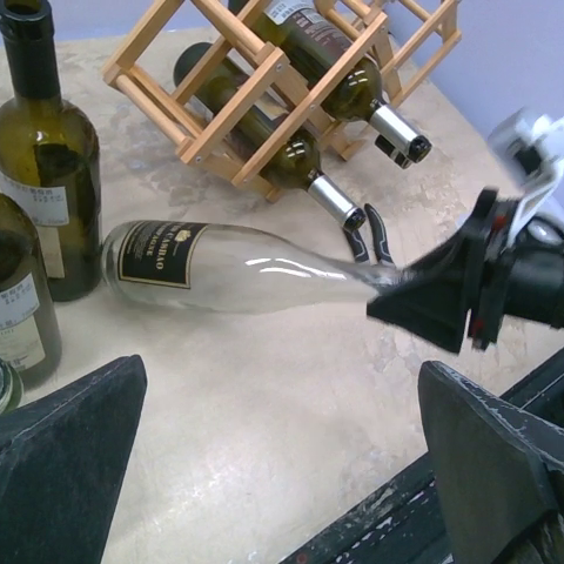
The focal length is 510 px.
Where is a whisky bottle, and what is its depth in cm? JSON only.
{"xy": [210, 267], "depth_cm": 42.8}
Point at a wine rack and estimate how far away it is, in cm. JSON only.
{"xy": [205, 152], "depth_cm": 44.5}
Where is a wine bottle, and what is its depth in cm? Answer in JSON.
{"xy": [290, 24], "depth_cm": 55.5}
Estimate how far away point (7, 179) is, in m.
0.357
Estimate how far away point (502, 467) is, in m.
0.086
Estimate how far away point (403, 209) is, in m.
0.721
